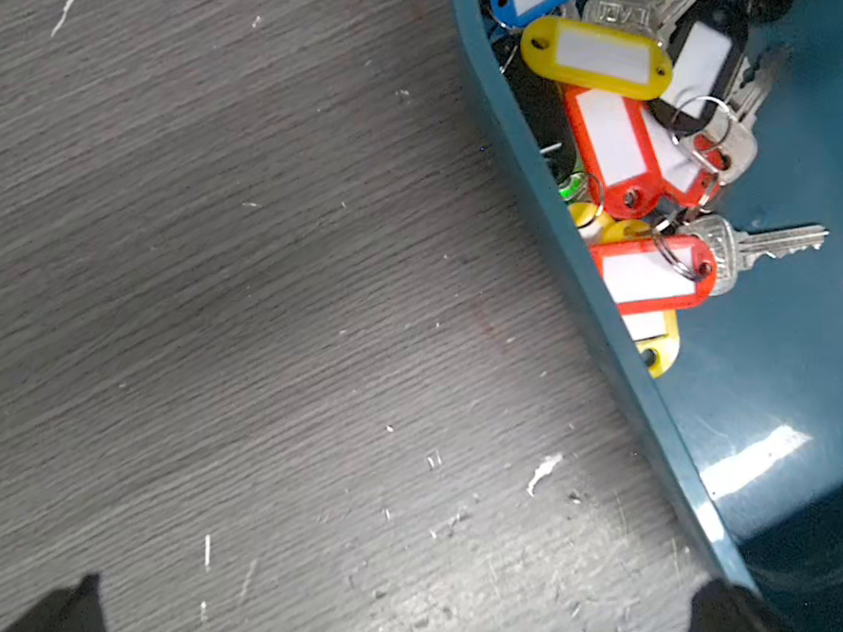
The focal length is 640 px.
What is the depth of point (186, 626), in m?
0.206
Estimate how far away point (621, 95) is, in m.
0.199
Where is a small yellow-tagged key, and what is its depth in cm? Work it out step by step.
Position in the image: (592, 56)
Edges: (521, 40), (671, 73)
Size in pixels = √((671 − 521)² + (73 − 40)²) = 154 px
Actual size ≈ 4.8 cm
Distance = focal length × actual size / size in pixels = 640 × 4.8 / 154 = 19.9 cm
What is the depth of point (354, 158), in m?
0.212
